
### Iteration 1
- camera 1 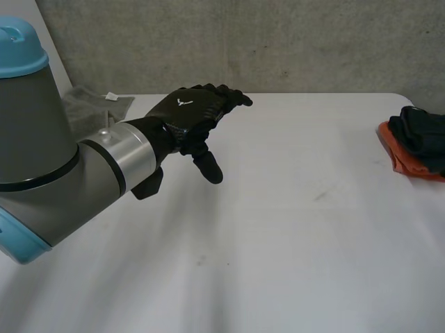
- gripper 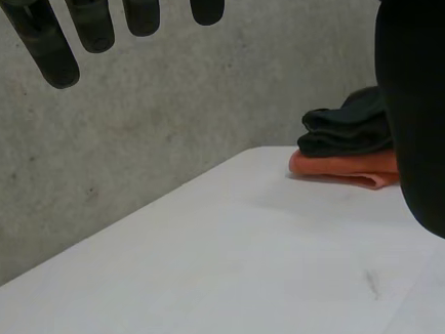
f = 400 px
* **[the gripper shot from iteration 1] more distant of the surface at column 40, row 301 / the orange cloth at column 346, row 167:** orange cloth at column 346, row 167
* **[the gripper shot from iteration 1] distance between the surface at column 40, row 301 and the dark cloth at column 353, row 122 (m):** 0.514

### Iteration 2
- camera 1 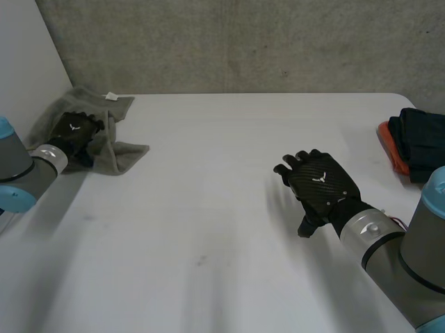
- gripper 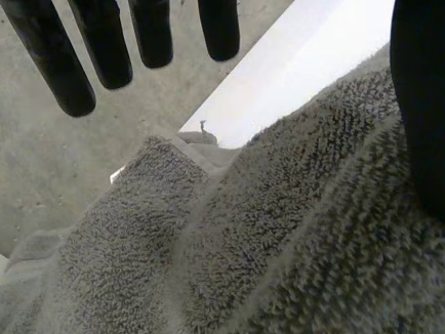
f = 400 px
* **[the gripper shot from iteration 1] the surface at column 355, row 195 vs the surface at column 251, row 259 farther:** surface at column 355, row 195
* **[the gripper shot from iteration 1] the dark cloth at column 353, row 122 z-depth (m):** 0.603

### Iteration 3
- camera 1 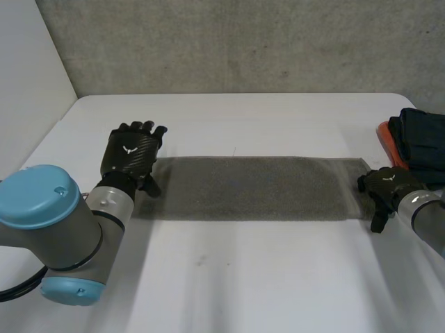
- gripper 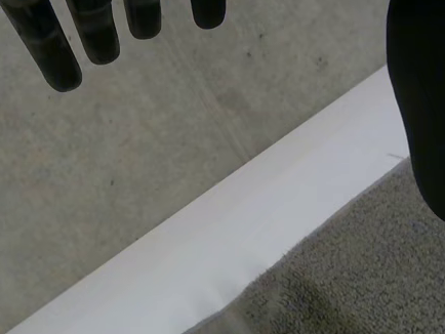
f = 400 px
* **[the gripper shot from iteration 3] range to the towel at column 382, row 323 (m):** 0.204
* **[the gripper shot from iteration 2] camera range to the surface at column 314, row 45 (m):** 0.335
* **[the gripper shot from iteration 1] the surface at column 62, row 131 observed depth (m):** 0.689
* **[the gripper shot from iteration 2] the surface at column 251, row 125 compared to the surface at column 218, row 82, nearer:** surface at column 251, row 125
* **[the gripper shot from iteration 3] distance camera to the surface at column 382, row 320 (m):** 0.209
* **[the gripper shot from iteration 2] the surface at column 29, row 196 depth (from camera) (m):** 0.455
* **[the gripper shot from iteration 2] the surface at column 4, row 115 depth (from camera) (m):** 0.436
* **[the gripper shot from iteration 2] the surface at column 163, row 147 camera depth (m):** 0.249
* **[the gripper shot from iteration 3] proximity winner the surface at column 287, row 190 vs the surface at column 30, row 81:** surface at column 287, row 190
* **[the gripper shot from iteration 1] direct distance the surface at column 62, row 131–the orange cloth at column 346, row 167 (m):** 0.477
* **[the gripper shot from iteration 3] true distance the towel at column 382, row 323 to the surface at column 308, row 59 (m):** 0.588
